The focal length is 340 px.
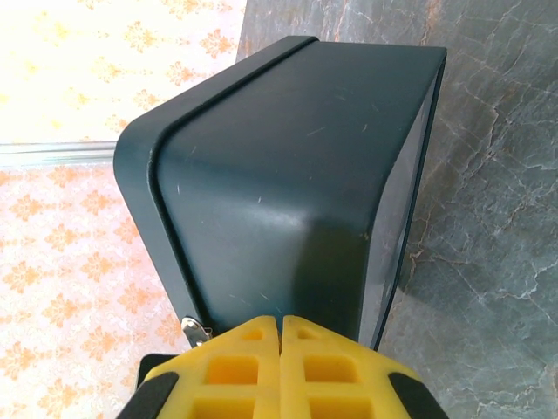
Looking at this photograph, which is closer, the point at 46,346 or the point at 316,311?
the point at 316,311

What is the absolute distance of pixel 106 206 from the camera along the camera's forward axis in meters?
0.719

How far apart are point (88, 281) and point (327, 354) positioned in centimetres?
69.7

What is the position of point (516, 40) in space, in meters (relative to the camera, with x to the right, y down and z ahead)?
(0.107, -0.076, 0.154)

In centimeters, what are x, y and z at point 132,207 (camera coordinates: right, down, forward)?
(-4.4, 0.0, 10.1)

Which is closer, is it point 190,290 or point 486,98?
point 190,290

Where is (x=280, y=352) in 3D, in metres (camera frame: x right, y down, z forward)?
(0.000, 0.031, 0.072)

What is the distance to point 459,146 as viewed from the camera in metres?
0.188

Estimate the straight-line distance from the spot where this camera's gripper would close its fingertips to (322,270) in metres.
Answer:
0.025

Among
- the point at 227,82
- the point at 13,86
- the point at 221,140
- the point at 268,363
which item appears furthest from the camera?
the point at 13,86

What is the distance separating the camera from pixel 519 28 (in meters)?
0.153

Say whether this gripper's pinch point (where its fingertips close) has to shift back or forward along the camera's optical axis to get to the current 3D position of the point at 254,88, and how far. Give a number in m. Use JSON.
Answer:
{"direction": "forward", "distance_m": 0.021}

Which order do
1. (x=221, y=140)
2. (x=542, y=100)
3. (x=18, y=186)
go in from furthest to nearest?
(x=18, y=186), (x=542, y=100), (x=221, y=140)

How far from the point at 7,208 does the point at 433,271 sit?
2.557 ft

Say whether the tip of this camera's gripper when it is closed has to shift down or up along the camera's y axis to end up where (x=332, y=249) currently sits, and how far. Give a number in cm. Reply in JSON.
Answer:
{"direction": "up", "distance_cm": 2.6}

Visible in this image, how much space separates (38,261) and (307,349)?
2.415 ft

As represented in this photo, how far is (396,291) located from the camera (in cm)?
25.1

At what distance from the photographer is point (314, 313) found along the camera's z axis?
0.093 m

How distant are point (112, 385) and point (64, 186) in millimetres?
409

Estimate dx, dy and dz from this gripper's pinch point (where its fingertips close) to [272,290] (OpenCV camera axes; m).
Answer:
(-0.003, -0.012, 0.002)

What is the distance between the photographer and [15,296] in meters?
0.604

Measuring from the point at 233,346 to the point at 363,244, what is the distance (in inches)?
1.41

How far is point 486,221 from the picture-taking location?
0.177 metres

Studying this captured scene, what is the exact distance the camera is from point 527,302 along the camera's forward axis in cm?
16.1

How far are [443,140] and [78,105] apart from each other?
0.676 meters

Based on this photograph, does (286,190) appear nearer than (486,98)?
Yes

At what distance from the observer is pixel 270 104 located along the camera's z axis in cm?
10.5
